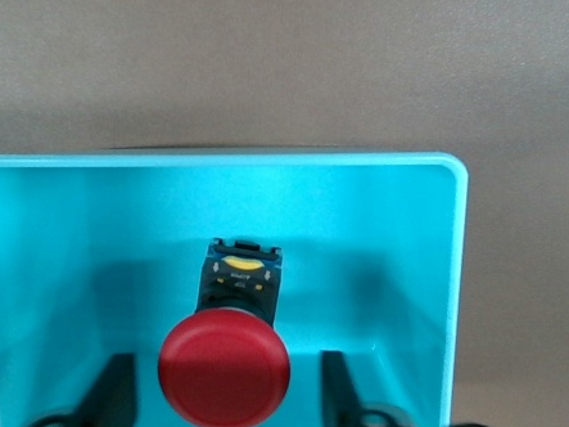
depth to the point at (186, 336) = 14.0 cm
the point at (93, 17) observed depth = 19.0 cm
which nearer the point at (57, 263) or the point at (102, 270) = the point at (57, 263)
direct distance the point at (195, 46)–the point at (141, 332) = 12.6 cm
